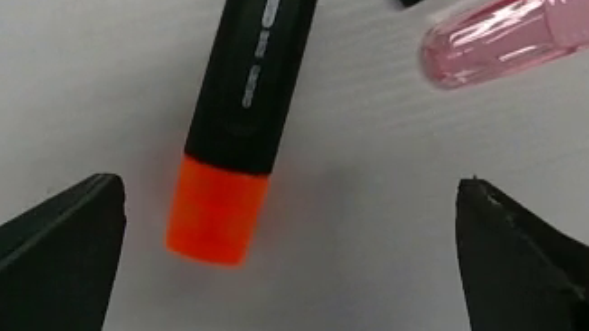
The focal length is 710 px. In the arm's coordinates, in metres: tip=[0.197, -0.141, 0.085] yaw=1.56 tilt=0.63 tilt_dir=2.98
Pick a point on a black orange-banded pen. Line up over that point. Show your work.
Black orange-banded pen: pixel (266, 17)
Where the gripper would land: (271, 114)
Offset right in the image: about -0.001 m
Offset up in the image: about 0.029 m
Image right, in the arm's axes = (cos(yaw), sin(yaw)) = (cos(1.56), sin(1.56)) = (0.011, 1.000)
Image up, in the arm's axes = (-sin(yaw), cos(yaw)) = (-1.000, 0.011)
Move = offset right * image right + offset up * image up = -0.001 * (0.011, 1.000) + 0.029 * (-1.000, 0.011) = (-0.029, -0.001) m
Target = tip + move = (0.197, -0.141) + (-0.029, -0.001) = (0.168, -0.142) m
Distance to move = sqrt((-0.029)^2 + (-0.001)^2) = 0.029 m
Already lined up (within 0.02 m)? 0.029 >= 0.02, so no
